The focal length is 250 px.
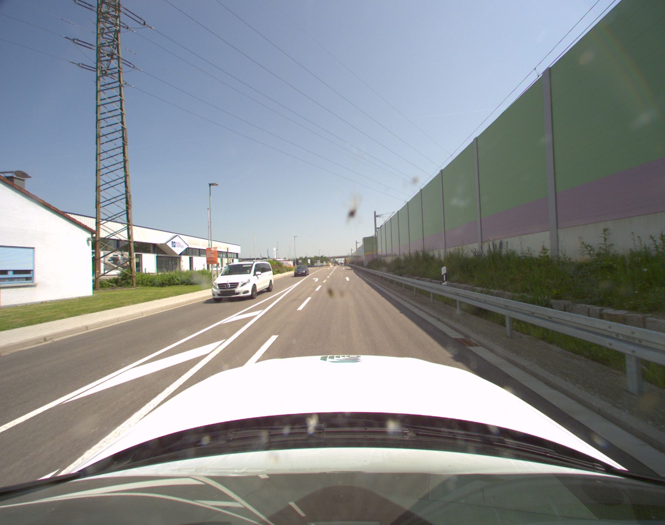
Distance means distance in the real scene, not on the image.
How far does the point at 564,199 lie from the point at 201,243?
53.7 m

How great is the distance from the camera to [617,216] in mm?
5462

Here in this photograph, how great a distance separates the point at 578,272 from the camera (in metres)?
5.46

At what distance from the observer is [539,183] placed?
755 centimetres

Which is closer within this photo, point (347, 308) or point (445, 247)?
point (347, 308)

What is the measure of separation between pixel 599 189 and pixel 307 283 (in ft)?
56.1

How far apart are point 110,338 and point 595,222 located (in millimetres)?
11929

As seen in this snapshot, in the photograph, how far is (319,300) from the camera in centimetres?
1047

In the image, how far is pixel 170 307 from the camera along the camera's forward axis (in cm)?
1088

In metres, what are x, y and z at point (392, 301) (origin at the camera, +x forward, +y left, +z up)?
(10.07, -2.24, -1.60)

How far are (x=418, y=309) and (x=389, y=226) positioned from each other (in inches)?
917

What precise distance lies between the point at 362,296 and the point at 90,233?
17235 millimetres

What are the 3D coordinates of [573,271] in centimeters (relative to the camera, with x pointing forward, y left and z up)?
(566, -538, -23)

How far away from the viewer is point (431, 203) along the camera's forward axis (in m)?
16.4

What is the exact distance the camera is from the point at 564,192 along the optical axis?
6763 mm

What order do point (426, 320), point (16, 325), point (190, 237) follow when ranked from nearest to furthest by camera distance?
point (426, 320)
point (16, 325)
point (190, 237)

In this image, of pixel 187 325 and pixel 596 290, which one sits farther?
pixel 187 325

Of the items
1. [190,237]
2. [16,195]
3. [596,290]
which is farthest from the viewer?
[190,237]

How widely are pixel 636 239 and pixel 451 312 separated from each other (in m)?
3.99

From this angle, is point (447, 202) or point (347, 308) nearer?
point (347, 308)

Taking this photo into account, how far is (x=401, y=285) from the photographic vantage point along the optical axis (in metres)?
15.6

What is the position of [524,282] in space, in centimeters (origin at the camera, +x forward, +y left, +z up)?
(684, -514, -59)

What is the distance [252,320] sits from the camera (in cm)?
709
